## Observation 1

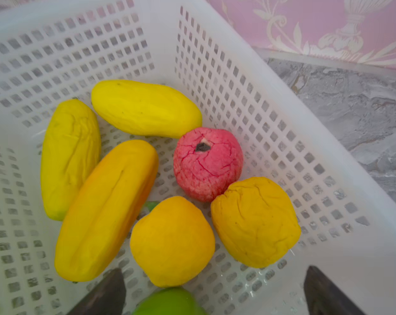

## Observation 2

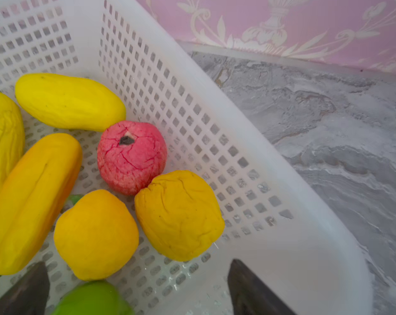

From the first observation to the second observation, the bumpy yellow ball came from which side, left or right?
Right

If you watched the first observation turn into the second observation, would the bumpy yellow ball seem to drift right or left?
Left

